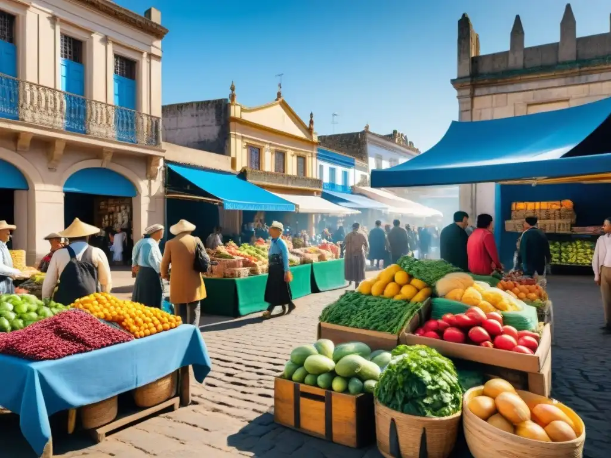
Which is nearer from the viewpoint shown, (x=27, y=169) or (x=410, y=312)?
(x=410, y=312)

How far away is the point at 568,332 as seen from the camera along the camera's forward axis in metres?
6.77

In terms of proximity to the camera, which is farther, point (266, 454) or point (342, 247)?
point (342, 247)

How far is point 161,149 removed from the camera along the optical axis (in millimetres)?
14617

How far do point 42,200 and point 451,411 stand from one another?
479 inches

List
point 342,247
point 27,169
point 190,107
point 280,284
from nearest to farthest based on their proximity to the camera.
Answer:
point 280,284 → point 27,169 → point 342,247 → point 190,107

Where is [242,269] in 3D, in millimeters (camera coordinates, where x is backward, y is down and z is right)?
(-8406, 800, -1233)

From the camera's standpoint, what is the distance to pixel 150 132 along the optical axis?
14.3m

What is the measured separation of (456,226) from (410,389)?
4361 mm

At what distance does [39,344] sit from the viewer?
10.3ft

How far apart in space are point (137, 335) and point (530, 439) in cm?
301

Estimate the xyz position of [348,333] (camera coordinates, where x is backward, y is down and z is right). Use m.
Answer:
(-4.39, 1.07, 0.44)

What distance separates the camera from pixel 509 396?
110 inches

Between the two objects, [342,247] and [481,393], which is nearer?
[481,393]

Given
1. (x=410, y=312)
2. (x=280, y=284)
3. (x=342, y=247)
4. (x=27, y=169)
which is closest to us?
(x=410, y=312)

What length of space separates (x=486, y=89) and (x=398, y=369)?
40.7 feet

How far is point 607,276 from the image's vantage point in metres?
6.57

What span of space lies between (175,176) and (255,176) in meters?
5.15

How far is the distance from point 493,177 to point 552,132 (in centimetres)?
219

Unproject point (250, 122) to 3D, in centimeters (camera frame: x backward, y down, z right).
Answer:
(-2075, -515, -267)

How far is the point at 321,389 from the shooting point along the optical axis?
3373 millimetres

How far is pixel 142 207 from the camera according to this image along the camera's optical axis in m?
14.6

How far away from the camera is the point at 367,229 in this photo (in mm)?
32281
